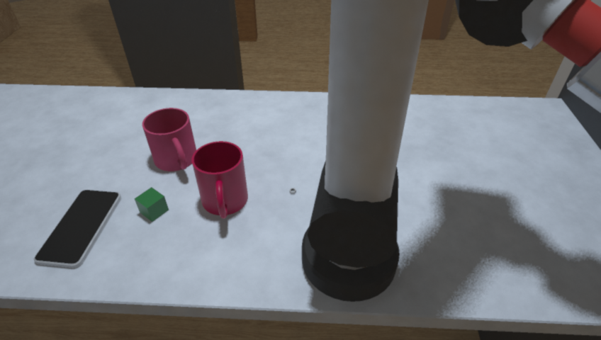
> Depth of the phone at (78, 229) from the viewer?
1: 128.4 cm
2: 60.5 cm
2
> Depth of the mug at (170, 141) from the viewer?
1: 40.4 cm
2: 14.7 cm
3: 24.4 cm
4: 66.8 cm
4
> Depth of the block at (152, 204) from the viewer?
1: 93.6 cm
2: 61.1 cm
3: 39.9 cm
2
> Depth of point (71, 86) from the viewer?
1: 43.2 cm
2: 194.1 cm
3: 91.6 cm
3
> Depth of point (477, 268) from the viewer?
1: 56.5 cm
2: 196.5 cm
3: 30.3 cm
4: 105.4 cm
1
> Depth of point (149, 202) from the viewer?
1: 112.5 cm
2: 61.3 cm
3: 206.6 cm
2
